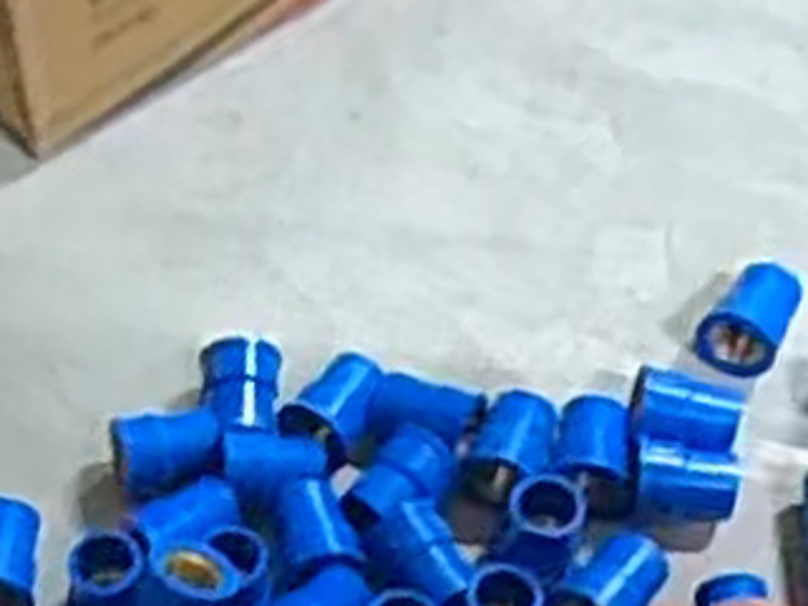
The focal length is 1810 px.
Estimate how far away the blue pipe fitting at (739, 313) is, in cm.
70.1
